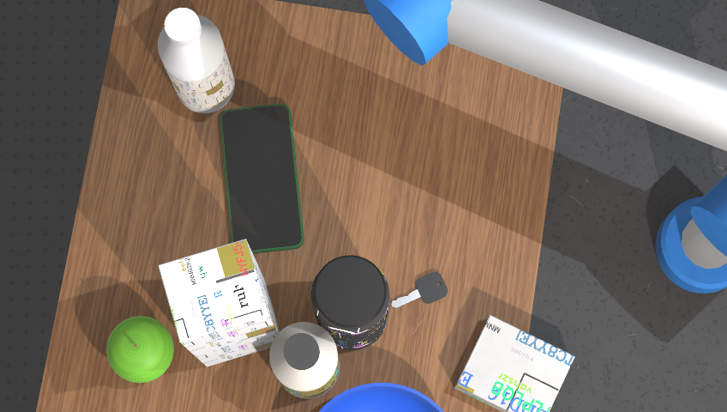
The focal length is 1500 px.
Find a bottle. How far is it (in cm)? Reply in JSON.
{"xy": [304, 360], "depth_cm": 125.4}
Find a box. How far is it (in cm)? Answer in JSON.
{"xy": [219, 303], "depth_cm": 119.7}
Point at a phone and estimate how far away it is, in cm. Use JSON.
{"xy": [261, 178], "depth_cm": 141.7}
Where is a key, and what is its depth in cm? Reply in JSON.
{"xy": [425, 290], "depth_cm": 139.9}
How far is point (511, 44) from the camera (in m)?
1.04
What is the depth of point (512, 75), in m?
1.44
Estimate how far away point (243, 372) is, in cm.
138.8
